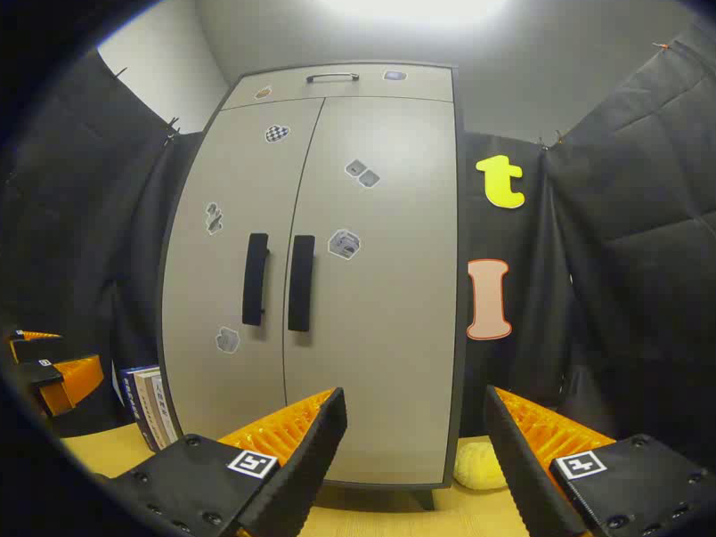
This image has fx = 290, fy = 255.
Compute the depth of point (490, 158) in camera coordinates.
about 106.2 cm
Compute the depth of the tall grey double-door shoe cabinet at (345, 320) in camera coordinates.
about 39.6 cm
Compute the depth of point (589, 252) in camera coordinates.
about 58.2 cm
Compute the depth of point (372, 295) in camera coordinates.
about 39.7 cm
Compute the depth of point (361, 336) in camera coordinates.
about 38.9 cm
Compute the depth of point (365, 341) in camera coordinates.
about 38.7 cm
